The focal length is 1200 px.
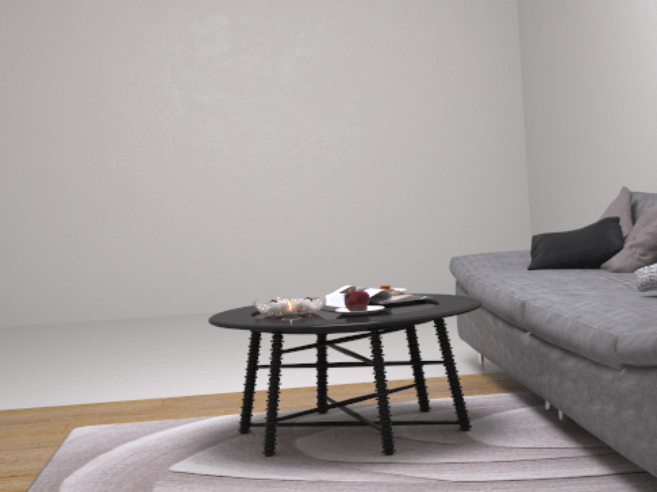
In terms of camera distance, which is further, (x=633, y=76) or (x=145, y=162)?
(x=145, y=162)

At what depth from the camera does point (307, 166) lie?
29.2 ft

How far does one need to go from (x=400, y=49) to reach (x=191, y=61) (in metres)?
1.56

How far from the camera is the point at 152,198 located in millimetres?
8852

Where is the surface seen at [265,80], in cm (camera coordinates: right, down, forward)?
(-47, -123, 886)

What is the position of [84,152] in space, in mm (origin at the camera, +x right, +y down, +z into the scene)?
(-1783, -690, 8803)

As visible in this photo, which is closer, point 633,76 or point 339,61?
point 633,76

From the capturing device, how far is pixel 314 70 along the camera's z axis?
8.88m

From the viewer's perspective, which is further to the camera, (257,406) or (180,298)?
(180,298)

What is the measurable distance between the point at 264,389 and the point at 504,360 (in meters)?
1.21

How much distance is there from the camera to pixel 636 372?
3031mm

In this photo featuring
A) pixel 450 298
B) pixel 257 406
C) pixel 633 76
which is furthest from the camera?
pixel 633 76

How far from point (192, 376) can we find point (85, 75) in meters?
3.64

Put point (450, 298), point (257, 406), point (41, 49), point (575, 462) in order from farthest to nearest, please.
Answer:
point (41, 49) → point (257, 406) → point (450, 298) → point (575, 462)

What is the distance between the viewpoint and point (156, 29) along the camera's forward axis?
8.80 m

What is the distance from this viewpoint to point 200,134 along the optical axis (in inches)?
348

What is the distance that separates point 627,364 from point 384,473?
2.78ft

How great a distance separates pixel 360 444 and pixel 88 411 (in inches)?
58.9

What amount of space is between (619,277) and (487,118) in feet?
14.7

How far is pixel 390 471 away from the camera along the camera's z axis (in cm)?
360

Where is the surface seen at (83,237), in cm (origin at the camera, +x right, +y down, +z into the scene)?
(-179, -7, 883)

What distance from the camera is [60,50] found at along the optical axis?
8.76 metres

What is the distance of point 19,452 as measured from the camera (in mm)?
4296
